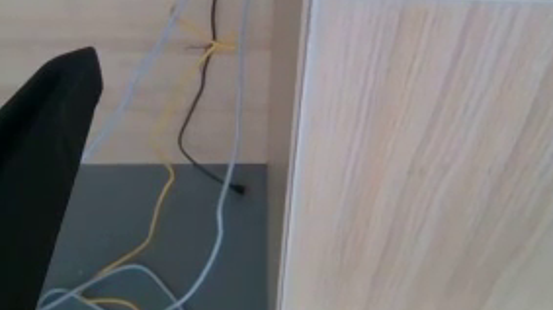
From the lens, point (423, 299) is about 65.8 centimetres away.
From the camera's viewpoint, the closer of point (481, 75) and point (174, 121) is point (481, 75).
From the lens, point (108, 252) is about 115.8 centimetres away.
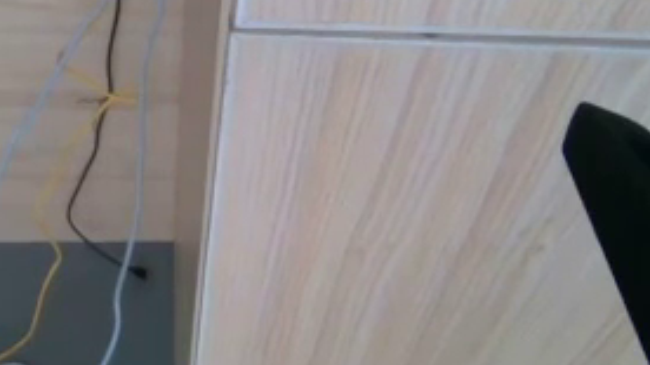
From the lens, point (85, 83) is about 97.4 centimetres away.
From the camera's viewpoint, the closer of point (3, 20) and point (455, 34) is point (455, 34).
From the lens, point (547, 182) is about 47.3 centimetres away.
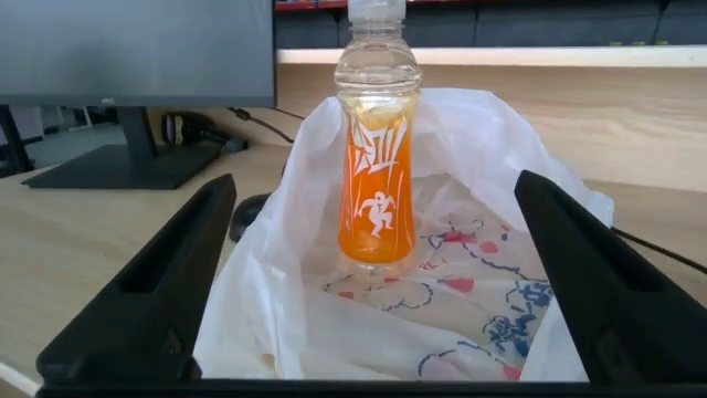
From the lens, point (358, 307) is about 26.7 centimetres away.
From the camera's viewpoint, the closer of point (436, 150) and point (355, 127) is point (355, 127).
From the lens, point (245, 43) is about 49.2 centimetres away.
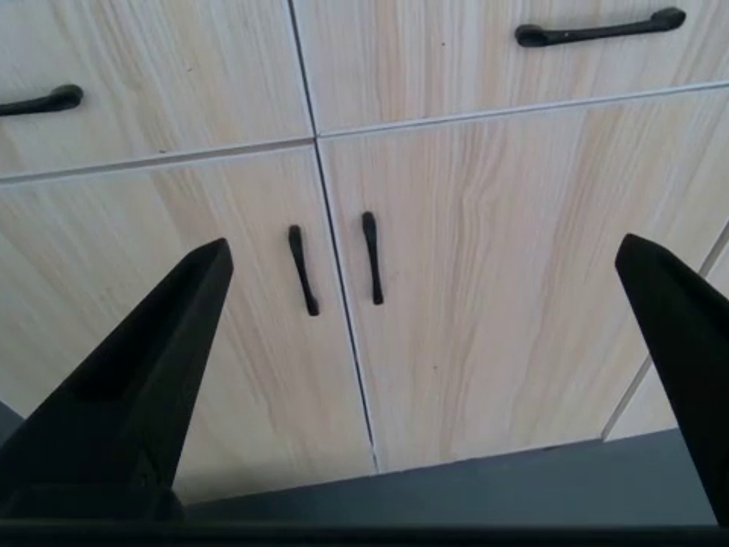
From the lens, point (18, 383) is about 65.5 centimetres away.
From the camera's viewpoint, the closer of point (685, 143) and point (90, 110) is point (90, 110).
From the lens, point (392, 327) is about 64.8 centimetres away.
